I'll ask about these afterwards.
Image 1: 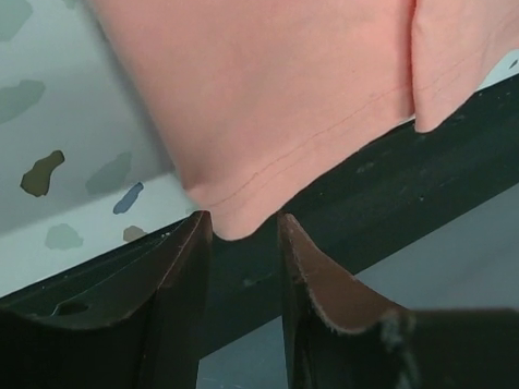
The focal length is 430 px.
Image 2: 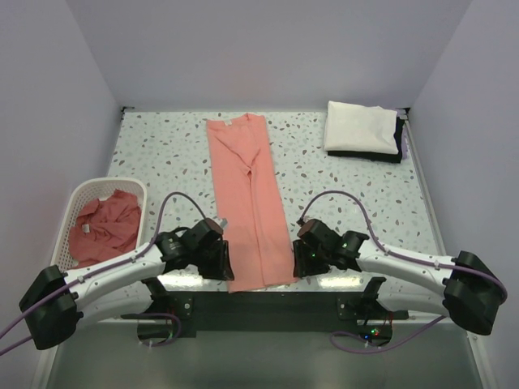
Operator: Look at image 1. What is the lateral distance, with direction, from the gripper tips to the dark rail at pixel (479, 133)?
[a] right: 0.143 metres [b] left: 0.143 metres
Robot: a
